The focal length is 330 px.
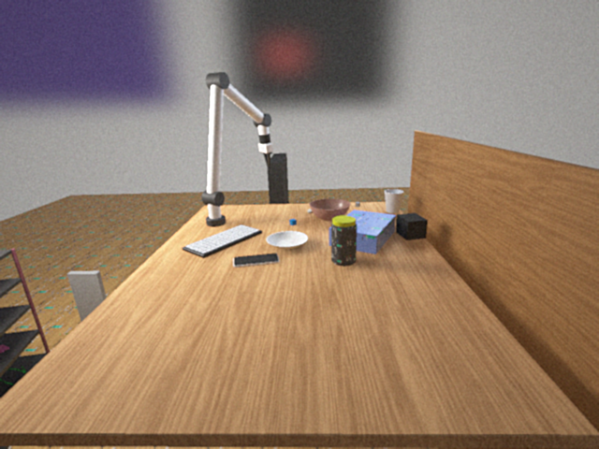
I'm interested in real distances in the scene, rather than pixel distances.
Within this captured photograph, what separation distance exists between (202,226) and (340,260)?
0.719m

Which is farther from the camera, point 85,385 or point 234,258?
point 234,258

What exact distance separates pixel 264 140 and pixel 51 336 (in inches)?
77.99

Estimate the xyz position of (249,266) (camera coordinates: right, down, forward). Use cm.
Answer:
(-16.7, 13.9, 110.7)

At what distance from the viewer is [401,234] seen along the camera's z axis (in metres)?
1.317

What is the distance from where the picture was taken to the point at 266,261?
112.2 cm

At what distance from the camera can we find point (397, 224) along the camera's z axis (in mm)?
1341

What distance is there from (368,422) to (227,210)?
4.375ft

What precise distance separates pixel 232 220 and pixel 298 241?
17.16 inches

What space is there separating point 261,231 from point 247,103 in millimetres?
643

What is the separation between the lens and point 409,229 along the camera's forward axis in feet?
4.145

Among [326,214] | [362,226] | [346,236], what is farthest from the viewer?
[326,214]

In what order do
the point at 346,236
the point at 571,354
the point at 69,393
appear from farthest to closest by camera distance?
the point at 346,236 → the point at 571,354 → the point at 69,393

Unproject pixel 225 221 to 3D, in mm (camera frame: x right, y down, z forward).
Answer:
(-340, -15, 1518)

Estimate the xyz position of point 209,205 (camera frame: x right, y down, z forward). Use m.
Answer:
(-0.403, -0.086, 1.481)

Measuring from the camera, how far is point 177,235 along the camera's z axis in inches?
55.49

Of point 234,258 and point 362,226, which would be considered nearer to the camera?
point 234,258

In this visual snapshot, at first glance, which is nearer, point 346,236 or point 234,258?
point 346,236

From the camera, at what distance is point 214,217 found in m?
1.494

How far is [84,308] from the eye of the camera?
2.146 m

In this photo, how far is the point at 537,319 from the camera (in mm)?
786

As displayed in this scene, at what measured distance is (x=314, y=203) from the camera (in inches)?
62.86

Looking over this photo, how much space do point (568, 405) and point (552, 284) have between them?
10.30 inches
